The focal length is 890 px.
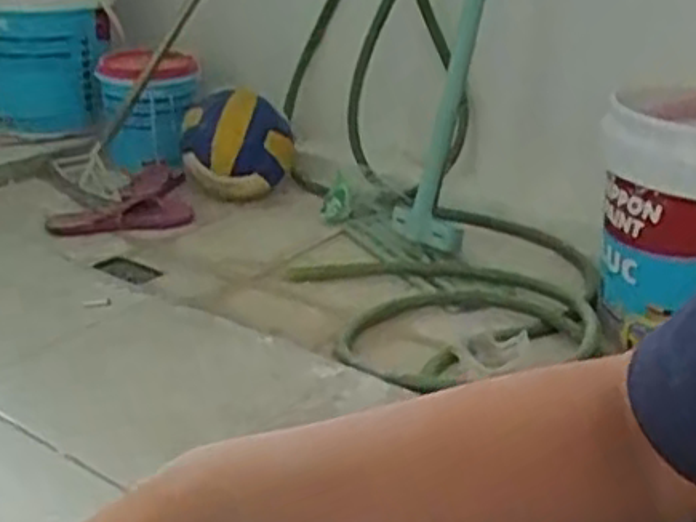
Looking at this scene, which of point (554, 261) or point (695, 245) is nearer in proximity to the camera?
point (695, 245)

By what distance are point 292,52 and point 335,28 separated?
0.358 meters

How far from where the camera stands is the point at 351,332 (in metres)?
1.112

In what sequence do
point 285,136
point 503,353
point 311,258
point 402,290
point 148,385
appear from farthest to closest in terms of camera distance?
point 285,136 → point 311,258 → point 402,290 → point 503,353 → point 148,385

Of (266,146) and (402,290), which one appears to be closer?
(402,290)

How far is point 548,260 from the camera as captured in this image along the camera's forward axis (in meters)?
1.241

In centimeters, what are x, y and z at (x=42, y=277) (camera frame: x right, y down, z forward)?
(-41.1, 2.3, 120.3)

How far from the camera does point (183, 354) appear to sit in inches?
39.48

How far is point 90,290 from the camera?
114.9 centimetres

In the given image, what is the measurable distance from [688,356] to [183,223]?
46.74 inches

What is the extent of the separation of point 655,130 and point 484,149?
525mm

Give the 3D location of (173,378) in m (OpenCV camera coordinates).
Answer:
(-0.186, 0.125, 0.952)

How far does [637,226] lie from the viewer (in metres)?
0.985

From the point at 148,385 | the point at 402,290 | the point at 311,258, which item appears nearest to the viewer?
the point at 148,385

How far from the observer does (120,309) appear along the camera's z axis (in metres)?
1.119

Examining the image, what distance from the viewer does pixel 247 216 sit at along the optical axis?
4.861ft

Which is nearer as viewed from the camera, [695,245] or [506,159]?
[695,245]

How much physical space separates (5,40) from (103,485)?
1189mm

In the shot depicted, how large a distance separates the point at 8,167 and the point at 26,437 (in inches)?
38.60

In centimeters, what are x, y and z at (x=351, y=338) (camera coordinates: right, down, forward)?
(0.4, 9.5, 109.0)

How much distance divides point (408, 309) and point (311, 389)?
255 mm

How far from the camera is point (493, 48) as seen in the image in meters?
1.319

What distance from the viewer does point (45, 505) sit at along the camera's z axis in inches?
31.35
